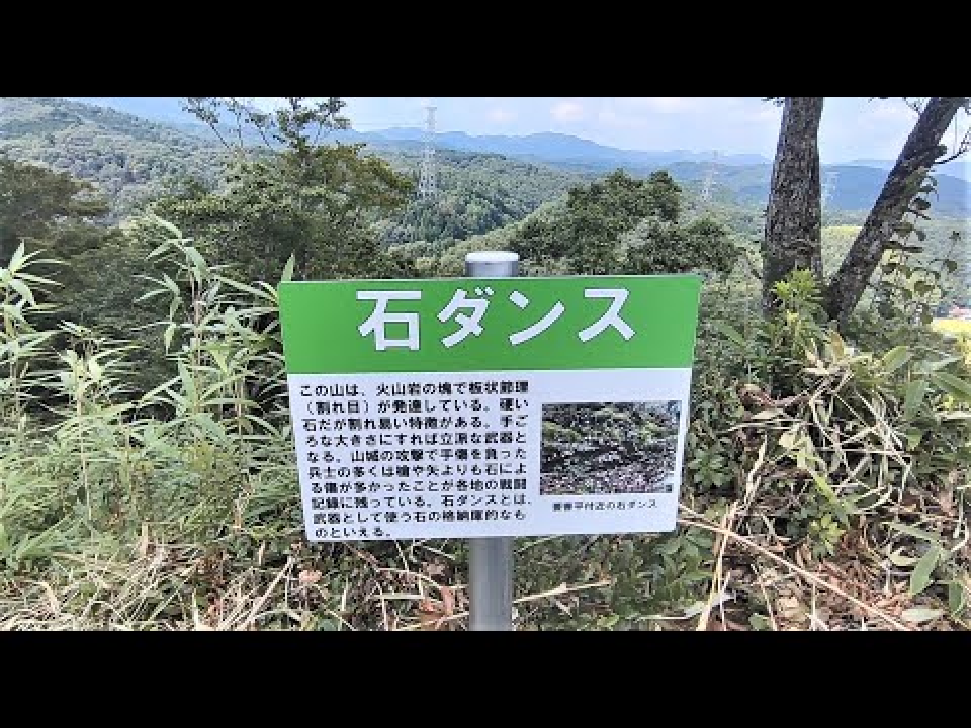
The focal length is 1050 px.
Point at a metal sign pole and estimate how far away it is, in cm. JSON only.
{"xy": [490, 551], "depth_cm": 131.6}
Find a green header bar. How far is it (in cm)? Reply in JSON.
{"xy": [490, 324], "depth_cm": 118.7}
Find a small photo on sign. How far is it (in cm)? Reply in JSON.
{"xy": [609, 447], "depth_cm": 129.1}
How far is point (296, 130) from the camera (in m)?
1.488
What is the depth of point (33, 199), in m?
1.529
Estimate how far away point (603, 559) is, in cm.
148.6
